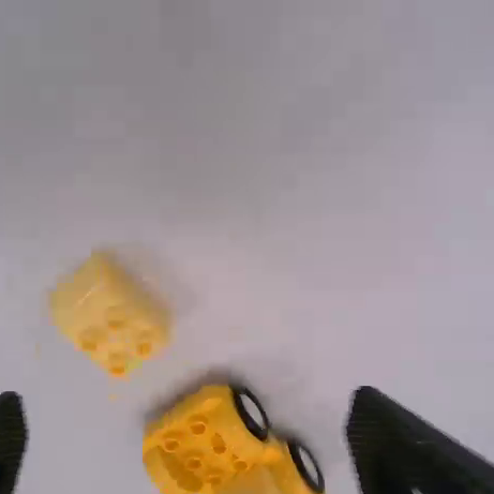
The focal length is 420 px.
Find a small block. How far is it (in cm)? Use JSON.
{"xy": [111, 316], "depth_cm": 16.6}
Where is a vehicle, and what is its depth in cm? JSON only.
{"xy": [204, 444], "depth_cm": 18.9}
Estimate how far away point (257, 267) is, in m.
0.177
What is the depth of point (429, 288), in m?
0.179
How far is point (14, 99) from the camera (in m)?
0.152
